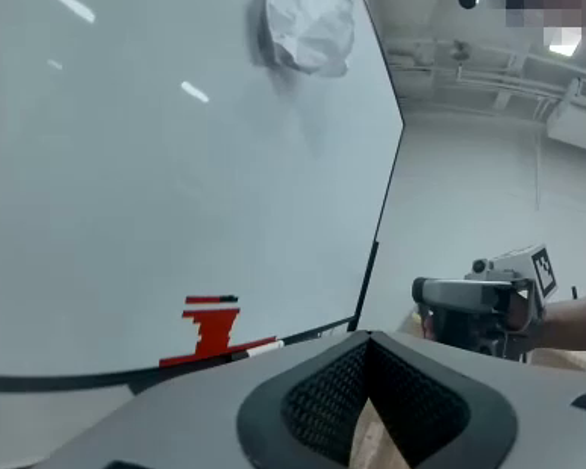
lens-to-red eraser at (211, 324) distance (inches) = 14.3
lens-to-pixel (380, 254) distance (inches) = 90.6
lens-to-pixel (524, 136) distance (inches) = 63.3
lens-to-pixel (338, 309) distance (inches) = 28.8
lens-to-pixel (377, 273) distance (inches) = 90.0
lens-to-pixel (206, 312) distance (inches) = 14.0
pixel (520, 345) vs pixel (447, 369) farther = pixel (520, 345)
